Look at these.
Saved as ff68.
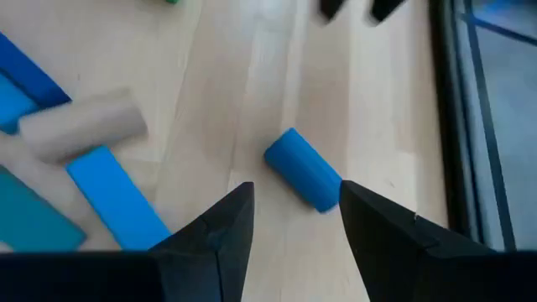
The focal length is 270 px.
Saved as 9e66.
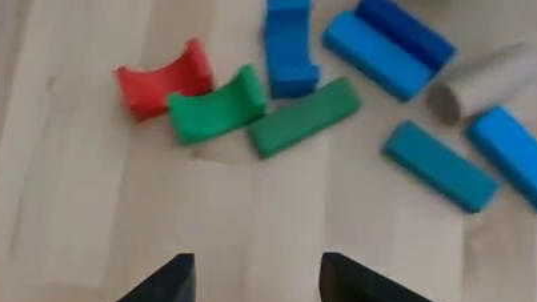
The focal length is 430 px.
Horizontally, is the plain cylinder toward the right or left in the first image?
left
